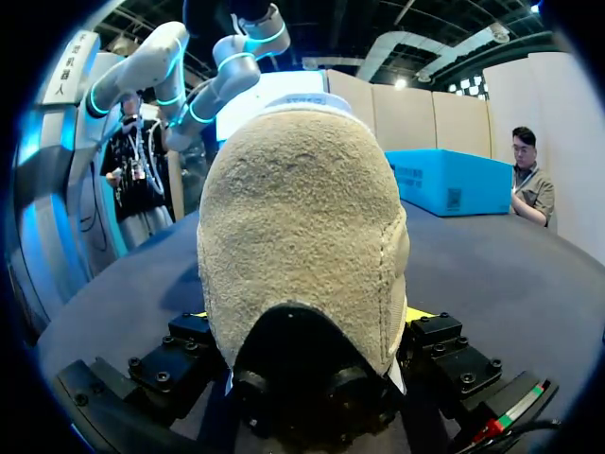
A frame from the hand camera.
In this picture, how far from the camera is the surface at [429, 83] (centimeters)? ~359.0 centimeters
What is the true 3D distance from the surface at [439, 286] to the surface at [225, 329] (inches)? ~7.1 inches
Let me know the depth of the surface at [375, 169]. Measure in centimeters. ~5.8 centimeters
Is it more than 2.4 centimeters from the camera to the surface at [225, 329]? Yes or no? yes
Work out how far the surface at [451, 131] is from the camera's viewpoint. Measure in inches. ~72.3 inches
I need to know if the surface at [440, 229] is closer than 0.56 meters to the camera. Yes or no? yes
